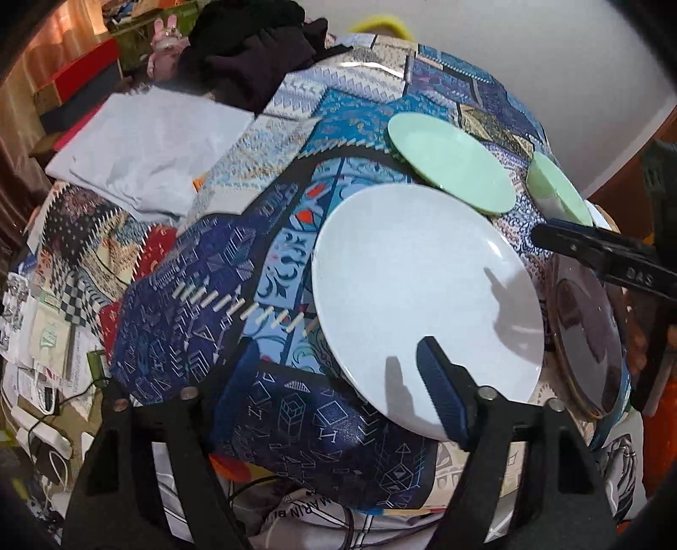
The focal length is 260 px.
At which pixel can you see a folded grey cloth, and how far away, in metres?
(148, 157), 0.343 metres

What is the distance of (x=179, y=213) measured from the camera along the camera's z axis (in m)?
0.34

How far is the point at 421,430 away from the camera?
106mm

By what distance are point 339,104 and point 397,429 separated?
47.7 cm

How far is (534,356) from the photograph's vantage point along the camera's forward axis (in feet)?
0.50

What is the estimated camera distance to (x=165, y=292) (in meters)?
0.16

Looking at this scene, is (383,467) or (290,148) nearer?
(383,467)

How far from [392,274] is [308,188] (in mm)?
113

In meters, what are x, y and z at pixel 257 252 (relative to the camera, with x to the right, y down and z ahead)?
(-0.056, -0.014, 0.173)

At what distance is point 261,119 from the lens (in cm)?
36.1

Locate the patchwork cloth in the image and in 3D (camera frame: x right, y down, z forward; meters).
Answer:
(202,296), at (-0.091, 0.016, 0.156)

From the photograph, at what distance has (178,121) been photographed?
1.180ft

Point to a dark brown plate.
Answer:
(588, 334)

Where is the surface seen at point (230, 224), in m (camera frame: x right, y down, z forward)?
(-0.084, -0.037, 0.186)

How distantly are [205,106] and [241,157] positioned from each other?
9.17 inches

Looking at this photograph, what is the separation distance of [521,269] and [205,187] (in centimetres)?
33.0

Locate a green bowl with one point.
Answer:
(559,188)

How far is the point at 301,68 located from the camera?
41.2 cm

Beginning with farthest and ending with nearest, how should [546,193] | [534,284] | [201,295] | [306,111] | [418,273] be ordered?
[306,111], [546,193], [534,284], [418,273], [201,295]

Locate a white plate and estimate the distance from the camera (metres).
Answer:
[427, 305], 0.168 metres

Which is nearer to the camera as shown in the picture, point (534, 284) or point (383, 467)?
point (383, 467)

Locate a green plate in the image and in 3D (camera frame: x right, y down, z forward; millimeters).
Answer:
(451, 160), at (142, -143, 285)

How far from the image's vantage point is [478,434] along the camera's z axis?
5.5cm
